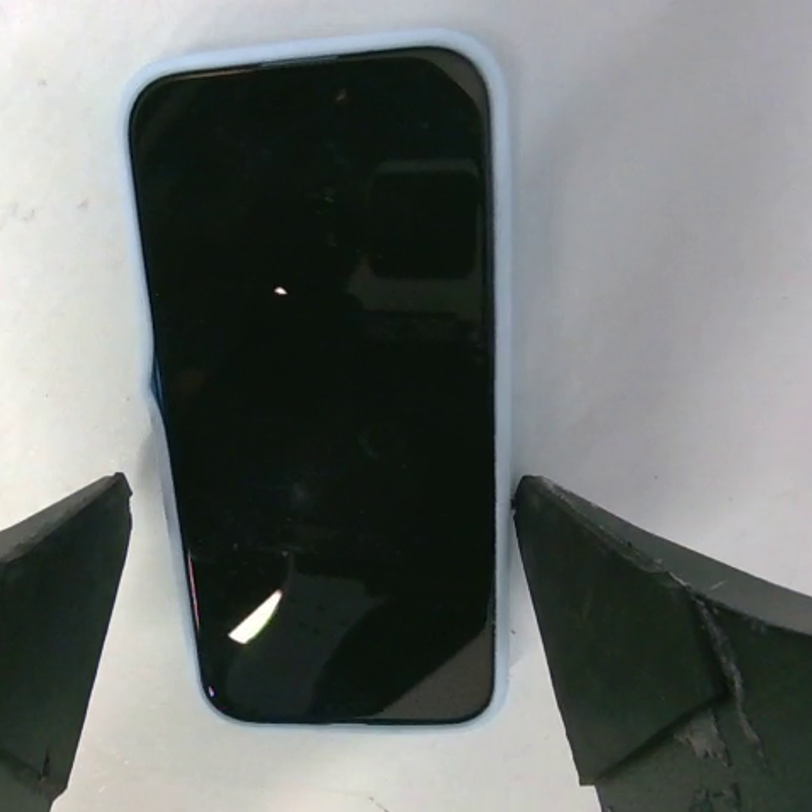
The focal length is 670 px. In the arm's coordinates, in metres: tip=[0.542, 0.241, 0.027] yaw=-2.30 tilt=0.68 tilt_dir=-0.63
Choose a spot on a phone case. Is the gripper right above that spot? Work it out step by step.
Phone case: pixel (306, 50)
Where the gripper would land: (321, 487)
Gap right in the picture ≈ -0.001 m
Gap up in the picture ≈ 0.090 m
Picture right, in the arm's axes = (cos(yaw), sin(yaw)) = (cos(-2.30), sin(-2.30)) = (-0.666, -0.746)
Picture up, in the arm's axes = (-sin(yaw), cos(yaw)) = (0.746, -0.666)
Move = gap right × picture right + gap up × picture up = -0.001 × (-0.666, -0.746) + 0.090 × (0.746, -0.666) = (0.068, -0.059) m
Target = tip + move = (0.542, 0.241) + (0.068, -0.059) = (0.610, 0.182) m
Length of the move = √(0.068² + (-0.059)²) = 0.090 m
Lined up (within 0.02 m)? 0.090 ≥ 0.02, so no
